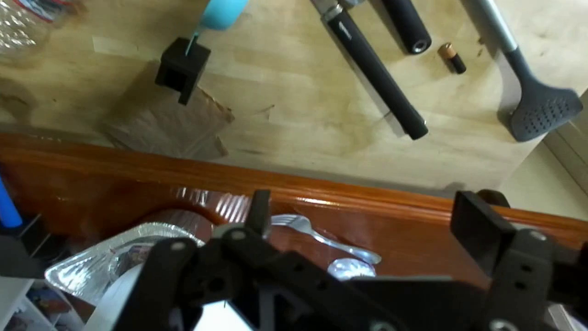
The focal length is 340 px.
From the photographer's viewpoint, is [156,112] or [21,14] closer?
[21,14]

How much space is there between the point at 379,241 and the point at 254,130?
0.256 metres

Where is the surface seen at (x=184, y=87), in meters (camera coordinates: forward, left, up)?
(0.380, 0.125, 0.090)

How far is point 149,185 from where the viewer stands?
414 mm

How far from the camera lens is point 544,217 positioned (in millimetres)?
483

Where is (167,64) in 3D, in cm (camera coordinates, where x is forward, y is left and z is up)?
(36.7, 13.9, 11.2)

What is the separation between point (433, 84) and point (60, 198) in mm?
522

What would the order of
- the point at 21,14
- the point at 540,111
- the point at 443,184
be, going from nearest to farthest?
the point at 21,14
the point at 540,111
the point at 443,184

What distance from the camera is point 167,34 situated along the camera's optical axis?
1.438 feet

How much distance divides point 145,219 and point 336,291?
42.5 cm

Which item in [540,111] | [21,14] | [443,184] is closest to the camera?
[21,14]

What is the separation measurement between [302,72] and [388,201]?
0.212 metres

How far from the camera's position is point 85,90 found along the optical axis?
19.61 inches

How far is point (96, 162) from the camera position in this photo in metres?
0.408

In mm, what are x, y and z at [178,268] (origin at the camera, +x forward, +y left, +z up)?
(96, 33, -29)

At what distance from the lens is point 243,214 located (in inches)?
17.59

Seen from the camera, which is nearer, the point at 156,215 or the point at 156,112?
the point at 156,215

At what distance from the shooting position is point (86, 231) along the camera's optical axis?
18.78 inches

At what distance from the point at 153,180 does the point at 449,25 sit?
414mm

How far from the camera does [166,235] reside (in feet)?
1.281

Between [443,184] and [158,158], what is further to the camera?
[443,184]

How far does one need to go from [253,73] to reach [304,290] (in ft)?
1.403

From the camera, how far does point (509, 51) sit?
1.383 ft
